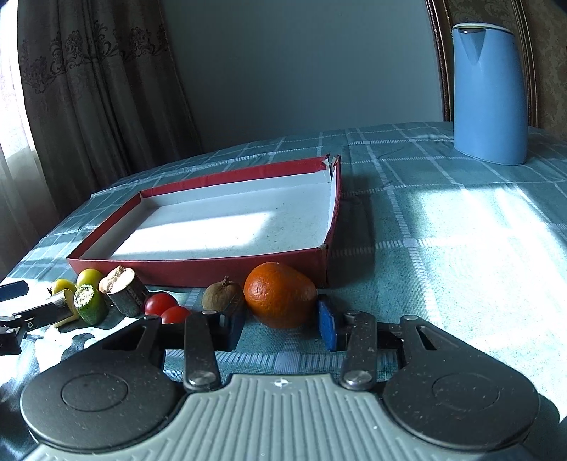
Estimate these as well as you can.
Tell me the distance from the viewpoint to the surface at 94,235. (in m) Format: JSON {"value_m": 0.307}
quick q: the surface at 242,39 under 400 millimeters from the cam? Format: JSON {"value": false}
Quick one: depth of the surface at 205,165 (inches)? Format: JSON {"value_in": 21.1}
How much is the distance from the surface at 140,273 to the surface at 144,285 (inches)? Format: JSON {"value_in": 0.6}
